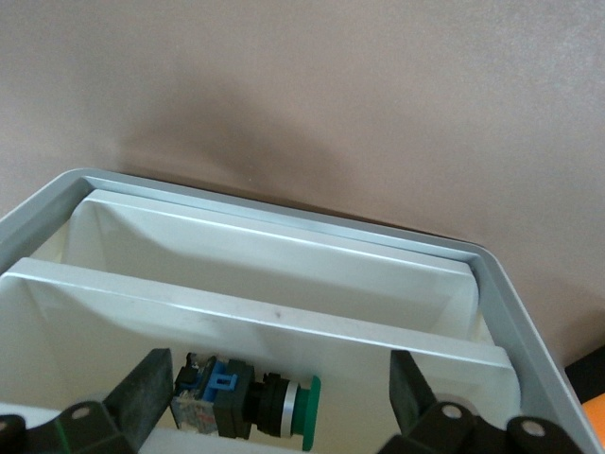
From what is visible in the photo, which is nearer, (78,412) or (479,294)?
(78,412)

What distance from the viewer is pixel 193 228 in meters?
0.235

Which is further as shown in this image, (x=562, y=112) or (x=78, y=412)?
(x=562, y=112)

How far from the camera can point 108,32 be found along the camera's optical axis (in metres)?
0.198

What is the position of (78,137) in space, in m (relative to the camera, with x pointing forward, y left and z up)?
(0.239, 0.149, 0.062)

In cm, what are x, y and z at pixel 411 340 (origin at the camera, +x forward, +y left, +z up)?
(18.2, -5.3, -5.5)

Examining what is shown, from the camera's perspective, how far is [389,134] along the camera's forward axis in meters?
0.213

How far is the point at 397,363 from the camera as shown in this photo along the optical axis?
137 mm

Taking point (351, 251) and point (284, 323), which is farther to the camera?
point (351, 251)

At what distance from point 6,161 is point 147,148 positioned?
111 mm

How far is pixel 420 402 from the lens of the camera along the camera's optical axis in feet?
0.374

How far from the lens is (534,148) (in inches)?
8.11

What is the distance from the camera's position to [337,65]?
7.63 inches

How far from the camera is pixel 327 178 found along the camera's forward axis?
0.234 m

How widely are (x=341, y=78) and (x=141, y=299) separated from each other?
0.155 m

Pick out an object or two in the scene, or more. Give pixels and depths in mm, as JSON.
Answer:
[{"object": "drawer", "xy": [275, 317], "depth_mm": 183}, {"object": "green-capped button", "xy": [250, 411], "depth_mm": 195}]

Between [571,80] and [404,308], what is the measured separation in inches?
6.39

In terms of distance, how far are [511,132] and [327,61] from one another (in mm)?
110
